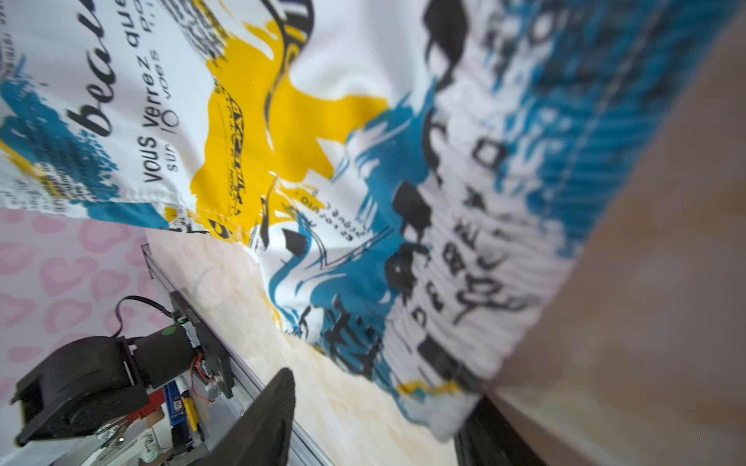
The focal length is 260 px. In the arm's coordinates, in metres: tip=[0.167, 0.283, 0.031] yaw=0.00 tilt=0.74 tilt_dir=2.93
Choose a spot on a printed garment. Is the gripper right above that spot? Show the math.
Printed garment: at (363, 104)
Going straight down, the gripper lands at: (402, 345)
Gap right in the picture ≈ -0.006 m
Gap up in the picture ≈ 0.086 m
Picture right, in the arm's axes = (cos(yaw), sin(yaw)) = (cos(0.00), sin(0.00)) = (1.000, 0.000)
Picture up, in the arm's axes = (-sin(yaw), cos(yaw)) = (0.000, 1.000)
Move = gap right * picture right + gap up * picture up = -0.006 * (1.000, 0.000) + 0.086 * (0.000, 1.000) = (-0.006, 0.086) m
New position = tip + move = (0.167, 0.283) + (-0.006, 0.086) = (0.161, 0.369) m
Distance to move = sqrt((-0.006)^2 + 0.086^2) = 0.086 m
Lined up (within 0.02 m)? 0.086 >= 0.02, so no
